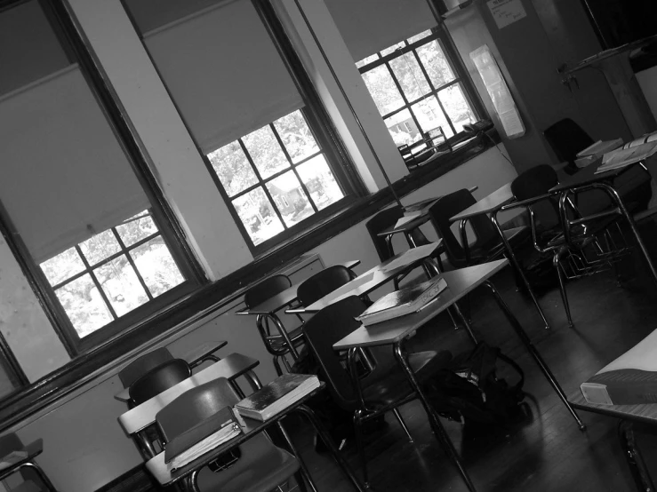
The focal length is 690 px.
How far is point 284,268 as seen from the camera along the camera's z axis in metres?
5.92

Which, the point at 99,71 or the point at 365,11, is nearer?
the point at 99,71

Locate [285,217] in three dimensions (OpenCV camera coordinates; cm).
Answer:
(-39, -26, 626)

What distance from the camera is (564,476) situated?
2645 mm

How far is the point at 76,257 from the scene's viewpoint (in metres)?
5.51

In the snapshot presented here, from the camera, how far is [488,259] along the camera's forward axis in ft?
15.8

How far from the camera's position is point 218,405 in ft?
9.90

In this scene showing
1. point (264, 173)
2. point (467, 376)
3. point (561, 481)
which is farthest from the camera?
point (264, 173)

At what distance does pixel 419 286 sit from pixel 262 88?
12.2ft

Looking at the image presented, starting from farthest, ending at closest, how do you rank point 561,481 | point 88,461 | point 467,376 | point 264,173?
point 264,173 → point 88,461 → point 467,376 → point 561,481

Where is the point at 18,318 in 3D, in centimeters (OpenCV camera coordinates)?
(-231, 54, 514)

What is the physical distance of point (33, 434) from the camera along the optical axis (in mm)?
4949

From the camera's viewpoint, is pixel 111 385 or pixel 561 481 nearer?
pixel 561 481

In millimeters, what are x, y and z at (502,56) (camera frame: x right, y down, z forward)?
(1606, -1750, 6363)

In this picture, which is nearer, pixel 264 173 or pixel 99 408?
pixel 99 408

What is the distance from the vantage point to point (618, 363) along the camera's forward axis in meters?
1.42

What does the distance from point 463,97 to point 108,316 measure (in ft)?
13.6

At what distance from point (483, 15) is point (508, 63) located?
1.64 feet

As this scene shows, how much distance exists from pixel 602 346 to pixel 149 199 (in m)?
3.71

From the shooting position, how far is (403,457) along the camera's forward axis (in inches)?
137

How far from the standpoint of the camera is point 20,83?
17.9 feet

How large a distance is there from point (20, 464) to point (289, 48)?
13.7 feet

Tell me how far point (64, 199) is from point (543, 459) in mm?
4138
